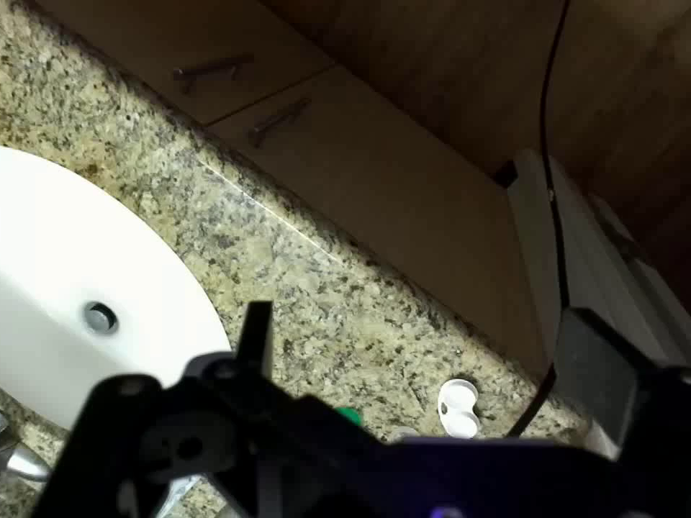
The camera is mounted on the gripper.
pixel (127, 22) observed depth (mm) = 496
depth reading for pixel (498, 63) (mm) = 1081
camera depth of pixel (689, 35) (mm) = 1003
pixel (266, 475) depth from viewpoint (mm) = 96
estimated 3D distance, pixel (7, 433) to pixel (127, 22) (mm) = 469
line length pixel (689, 35) to pixel (376, 380) (mm) = 950
range offset pixel (542, 42) behind pixel (7, 433) (mm) = 466
